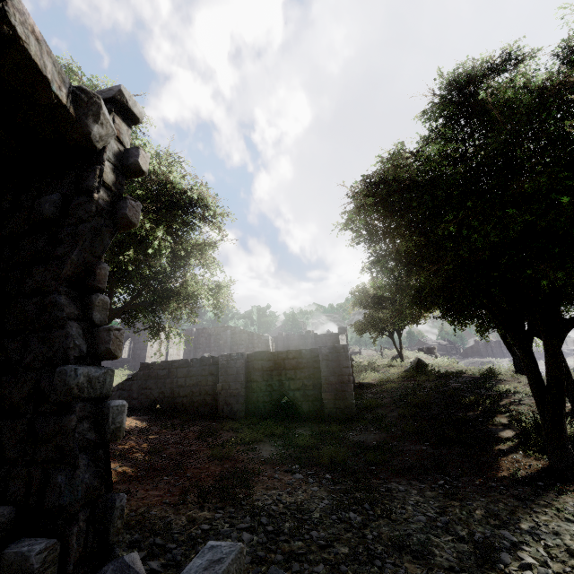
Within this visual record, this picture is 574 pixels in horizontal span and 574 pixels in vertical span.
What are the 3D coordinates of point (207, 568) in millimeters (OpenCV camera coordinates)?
(-582, 2063, 2105)

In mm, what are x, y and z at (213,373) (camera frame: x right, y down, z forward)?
(-3665, 4340, 14391)

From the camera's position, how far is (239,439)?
32.4ft

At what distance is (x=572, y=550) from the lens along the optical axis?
170 inches

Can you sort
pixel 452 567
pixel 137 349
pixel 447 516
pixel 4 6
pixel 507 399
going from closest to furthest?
1. pixel 4 6
2. pixel 452 567
3. pixel 447 516
4. pixel 507 399
5. pixel 137 349

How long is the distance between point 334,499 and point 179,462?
442 cm

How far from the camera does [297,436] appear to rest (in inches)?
389

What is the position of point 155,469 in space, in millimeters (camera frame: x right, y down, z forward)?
(-3312, 4601, 7234)

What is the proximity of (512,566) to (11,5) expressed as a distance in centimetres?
863

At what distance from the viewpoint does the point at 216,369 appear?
14.4 metres

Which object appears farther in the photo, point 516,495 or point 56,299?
point 516,495

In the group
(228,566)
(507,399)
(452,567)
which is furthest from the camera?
(507,399)

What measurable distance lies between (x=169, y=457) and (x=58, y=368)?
269 inches

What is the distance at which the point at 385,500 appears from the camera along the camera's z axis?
5.92 meters

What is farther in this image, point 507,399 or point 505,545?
point 507,399

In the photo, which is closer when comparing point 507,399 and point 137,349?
point 507,399

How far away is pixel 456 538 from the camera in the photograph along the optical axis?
471cm

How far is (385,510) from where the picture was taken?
544cm

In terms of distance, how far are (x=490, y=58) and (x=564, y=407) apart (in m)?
8.60

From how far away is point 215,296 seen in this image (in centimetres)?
1454

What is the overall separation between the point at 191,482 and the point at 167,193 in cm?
824

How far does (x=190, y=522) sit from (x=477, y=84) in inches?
469

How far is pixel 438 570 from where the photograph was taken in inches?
157
